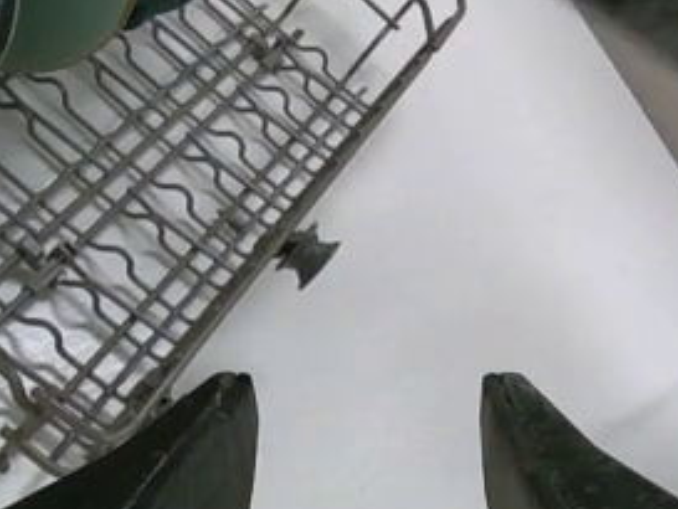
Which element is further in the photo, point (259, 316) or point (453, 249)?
point (453, 249)

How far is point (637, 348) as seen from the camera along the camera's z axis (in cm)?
68.8

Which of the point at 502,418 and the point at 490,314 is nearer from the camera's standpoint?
the point at 502,418

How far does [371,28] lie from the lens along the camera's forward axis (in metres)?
0.697

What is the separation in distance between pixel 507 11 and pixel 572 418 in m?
0.382

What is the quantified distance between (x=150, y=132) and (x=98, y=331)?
0.125 m

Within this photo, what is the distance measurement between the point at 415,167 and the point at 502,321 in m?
0.118

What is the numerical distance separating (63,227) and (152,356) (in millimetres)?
78

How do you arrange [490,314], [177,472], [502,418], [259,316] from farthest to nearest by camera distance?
[490,314] > [259,316] > [502,418] > [177,472]

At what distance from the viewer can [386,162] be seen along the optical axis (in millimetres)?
637

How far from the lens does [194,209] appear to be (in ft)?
1.720

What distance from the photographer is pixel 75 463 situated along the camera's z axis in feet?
1.368

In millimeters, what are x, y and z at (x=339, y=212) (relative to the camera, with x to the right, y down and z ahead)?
(1, -25, 588)

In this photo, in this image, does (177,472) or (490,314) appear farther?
(490,314)

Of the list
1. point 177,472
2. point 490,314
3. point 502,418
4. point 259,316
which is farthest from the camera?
point 490,314

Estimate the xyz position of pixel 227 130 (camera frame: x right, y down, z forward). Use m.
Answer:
(-0.064, -0.071, 0.568)

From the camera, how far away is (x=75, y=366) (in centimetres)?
43.7

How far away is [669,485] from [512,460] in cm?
57.6

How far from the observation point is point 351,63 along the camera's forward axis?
0.663 m

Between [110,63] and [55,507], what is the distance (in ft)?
1.581

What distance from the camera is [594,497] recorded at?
0.296 ft

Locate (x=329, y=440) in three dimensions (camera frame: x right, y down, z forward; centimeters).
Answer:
(-0.5, 9.6, 49.9)

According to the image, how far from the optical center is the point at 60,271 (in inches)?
17.90
